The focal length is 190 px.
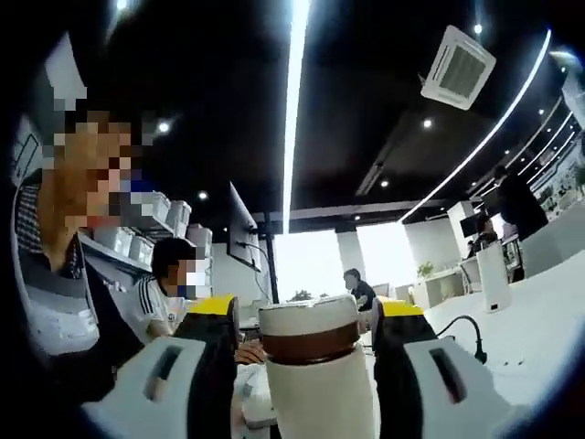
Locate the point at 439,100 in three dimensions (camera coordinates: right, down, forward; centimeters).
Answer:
(160.9, -133.4, 155.5)

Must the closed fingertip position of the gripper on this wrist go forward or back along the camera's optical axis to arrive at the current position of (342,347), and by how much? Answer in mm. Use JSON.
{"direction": "back", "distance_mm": 44}

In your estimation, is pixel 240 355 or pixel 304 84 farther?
pixel 304 84

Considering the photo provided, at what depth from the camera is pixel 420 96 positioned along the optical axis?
190.1cm

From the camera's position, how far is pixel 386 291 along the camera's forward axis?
2437 mm

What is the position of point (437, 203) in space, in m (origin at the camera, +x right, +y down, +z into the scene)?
(3.961, -0.289, 4.688)

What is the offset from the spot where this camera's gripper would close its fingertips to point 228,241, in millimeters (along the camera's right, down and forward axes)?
(-304, 58, 597)

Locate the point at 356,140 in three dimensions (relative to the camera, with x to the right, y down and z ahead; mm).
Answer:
(819, -1099, 2693)

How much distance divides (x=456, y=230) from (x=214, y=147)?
6565 millimetres

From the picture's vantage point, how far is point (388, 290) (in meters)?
2.450

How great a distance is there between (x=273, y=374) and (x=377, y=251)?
16.924 ft

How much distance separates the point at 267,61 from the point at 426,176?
3.838 meters

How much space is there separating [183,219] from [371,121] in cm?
289.1

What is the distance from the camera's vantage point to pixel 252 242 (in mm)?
1038

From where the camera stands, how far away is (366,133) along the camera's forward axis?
2578 mm

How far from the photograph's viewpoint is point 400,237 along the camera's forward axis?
496.2cm

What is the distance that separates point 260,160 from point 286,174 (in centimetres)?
54.7

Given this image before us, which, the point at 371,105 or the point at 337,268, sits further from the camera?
the point at 337,268

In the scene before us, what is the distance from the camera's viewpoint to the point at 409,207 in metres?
4.620

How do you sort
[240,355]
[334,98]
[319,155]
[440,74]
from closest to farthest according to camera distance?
[240,355], [440,74], [334,98], [319,155]

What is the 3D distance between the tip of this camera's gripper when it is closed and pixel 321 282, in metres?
4.443

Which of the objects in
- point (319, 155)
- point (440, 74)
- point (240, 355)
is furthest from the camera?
point (319, 155)

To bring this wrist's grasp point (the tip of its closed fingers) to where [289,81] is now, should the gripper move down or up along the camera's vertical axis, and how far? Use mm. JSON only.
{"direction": "up", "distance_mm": 1217}

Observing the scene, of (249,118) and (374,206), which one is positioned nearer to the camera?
(249,118)

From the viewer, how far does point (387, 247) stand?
189.89 inches

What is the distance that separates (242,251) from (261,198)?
2.950 metres

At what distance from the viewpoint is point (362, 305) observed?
213.8 cm
